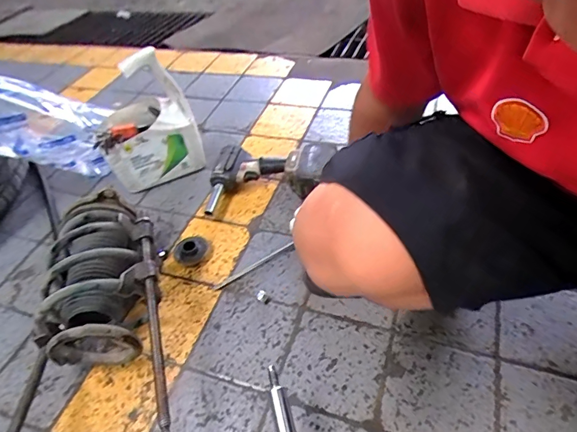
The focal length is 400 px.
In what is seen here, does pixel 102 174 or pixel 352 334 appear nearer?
pixel 352 334

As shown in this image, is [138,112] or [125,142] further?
[138,112]

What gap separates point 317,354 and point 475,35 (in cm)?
50.5

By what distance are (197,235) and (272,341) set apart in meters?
0.295

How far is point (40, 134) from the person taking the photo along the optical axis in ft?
3.340

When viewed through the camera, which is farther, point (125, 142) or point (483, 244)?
point (125, 142)

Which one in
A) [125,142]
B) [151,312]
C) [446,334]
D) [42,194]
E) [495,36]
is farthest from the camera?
[42,194]

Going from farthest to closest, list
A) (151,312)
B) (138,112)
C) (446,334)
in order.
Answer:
(138,112) > (446,334) > (151,312)

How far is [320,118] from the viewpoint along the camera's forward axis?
3.515 feet

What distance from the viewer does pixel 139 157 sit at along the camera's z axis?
0.900 metres

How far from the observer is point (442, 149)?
32.7cm

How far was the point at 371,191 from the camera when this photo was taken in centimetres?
29.7

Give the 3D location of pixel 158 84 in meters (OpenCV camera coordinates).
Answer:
(-0.430, -0.437, 1.328)

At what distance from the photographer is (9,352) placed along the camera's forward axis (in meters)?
0.732

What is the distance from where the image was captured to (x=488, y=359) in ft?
1.972

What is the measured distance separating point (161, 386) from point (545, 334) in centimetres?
57.0

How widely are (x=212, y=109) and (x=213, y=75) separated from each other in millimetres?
195

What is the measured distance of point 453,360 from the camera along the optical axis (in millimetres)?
607

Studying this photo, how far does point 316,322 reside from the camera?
2.212 feet

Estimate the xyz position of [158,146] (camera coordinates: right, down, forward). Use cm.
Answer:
(-28.8, -15.4, 88.8)

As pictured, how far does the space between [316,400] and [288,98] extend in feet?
2.696

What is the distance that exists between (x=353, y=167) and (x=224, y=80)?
3.451 ft

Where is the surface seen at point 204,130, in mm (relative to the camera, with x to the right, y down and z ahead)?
(-228, -232, 1092)
